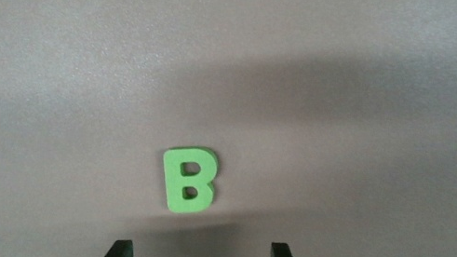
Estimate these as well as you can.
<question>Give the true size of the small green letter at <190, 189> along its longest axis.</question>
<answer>32 millimeters.</answer>
